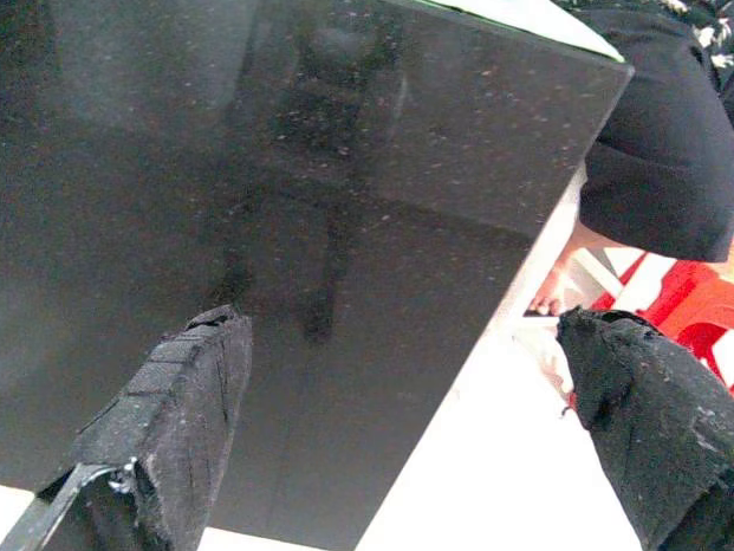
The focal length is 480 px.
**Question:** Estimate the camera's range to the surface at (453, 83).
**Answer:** 12 in

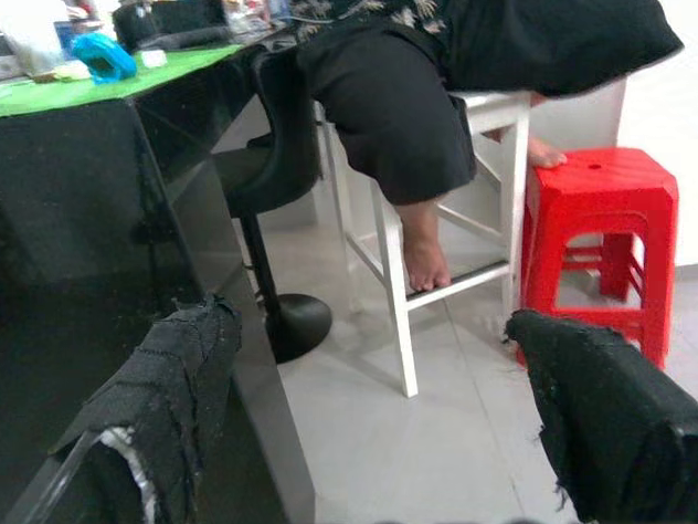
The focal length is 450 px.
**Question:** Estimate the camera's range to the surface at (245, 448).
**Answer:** 24 in

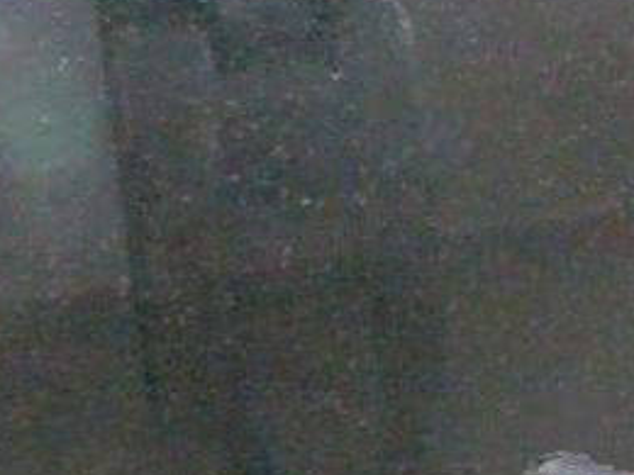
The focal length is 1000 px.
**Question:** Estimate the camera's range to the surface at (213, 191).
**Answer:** 18 in

